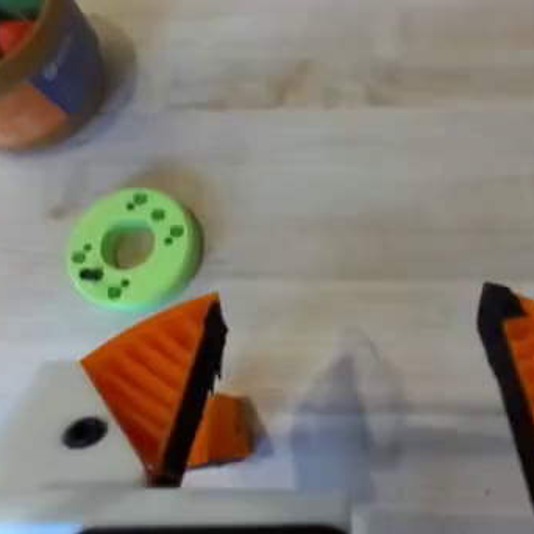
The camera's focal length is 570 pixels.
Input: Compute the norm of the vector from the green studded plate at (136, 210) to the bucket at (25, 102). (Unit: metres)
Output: 0.101
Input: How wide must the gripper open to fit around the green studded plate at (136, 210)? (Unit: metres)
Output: 0.092
